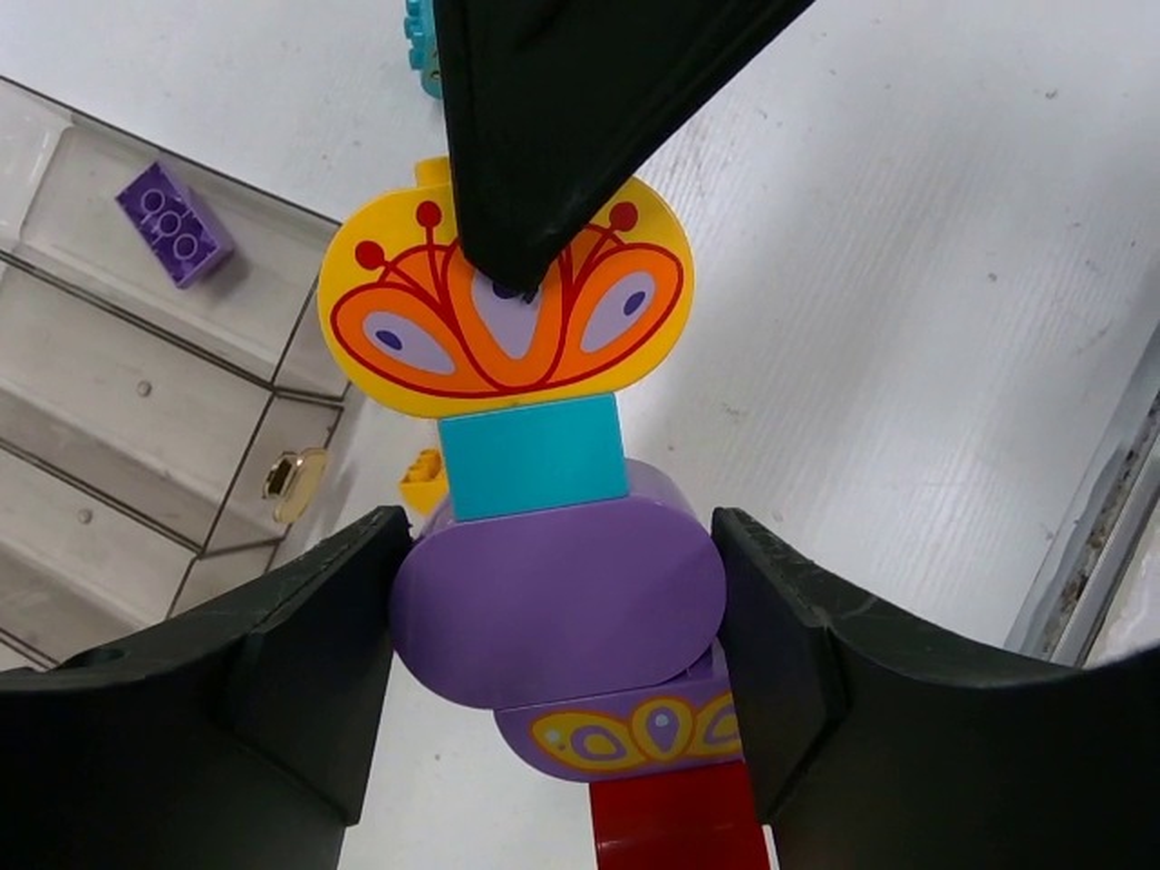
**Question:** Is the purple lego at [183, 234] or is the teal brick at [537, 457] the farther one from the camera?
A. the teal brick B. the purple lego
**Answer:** B.

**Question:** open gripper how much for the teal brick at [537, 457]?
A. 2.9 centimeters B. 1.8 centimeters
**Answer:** B.

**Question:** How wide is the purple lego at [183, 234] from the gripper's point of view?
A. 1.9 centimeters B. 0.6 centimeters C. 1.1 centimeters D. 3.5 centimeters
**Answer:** D.

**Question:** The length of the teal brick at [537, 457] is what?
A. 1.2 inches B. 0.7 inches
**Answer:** A.

